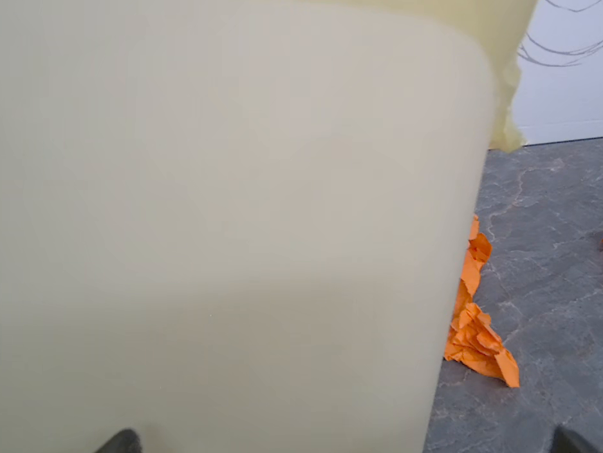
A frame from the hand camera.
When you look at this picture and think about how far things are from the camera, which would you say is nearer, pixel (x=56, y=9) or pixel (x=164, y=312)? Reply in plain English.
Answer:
Pixel (x=56, y=9) is nearer.
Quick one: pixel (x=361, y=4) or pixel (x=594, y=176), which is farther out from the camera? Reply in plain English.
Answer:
Pixel (x=594, y=176) is the more distant one.
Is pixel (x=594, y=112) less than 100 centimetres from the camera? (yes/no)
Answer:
yes
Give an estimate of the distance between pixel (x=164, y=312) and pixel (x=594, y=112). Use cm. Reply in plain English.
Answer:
My estimate is 64 centimetres.
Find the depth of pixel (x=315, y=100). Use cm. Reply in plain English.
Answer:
That's 7 centimetres.
